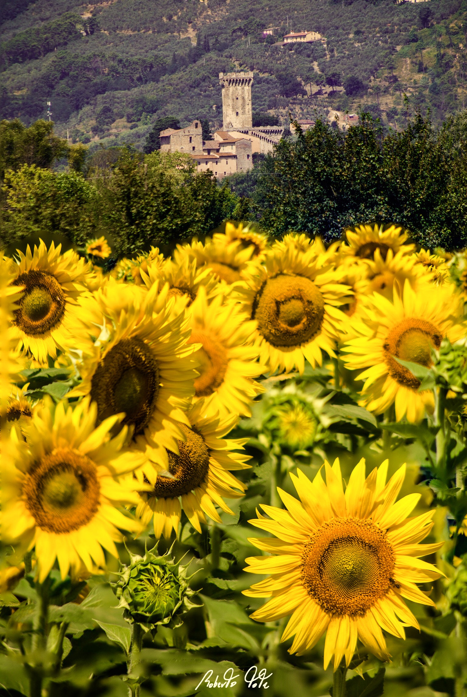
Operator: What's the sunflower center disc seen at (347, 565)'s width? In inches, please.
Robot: Approx. 4.2 in.
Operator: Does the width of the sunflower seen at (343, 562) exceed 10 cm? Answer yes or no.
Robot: Yes.
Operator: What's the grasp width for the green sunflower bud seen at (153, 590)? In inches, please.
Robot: Approx. 3.4 in.
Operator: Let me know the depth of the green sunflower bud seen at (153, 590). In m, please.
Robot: Approx. 1.065 m.
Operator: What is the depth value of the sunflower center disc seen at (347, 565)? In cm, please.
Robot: Approx. 106.2 cm.
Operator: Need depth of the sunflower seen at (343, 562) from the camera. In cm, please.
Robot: Approx. 106.2 cm.
